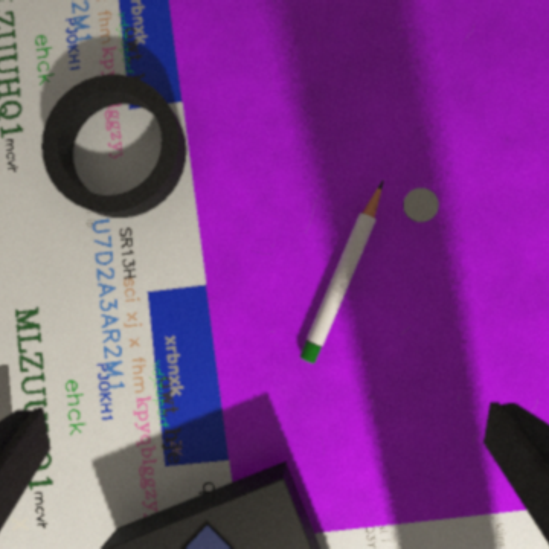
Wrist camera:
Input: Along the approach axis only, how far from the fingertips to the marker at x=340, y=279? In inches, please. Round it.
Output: 9 inches.
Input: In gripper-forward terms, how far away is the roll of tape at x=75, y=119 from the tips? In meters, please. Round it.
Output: 0.29 meters.
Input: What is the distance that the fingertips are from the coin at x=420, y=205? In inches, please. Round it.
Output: 11 inches.
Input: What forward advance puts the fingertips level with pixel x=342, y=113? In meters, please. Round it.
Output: 0.29 meters.
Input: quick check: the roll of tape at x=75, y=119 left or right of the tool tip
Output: Left.
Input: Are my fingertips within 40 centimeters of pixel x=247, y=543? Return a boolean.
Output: True
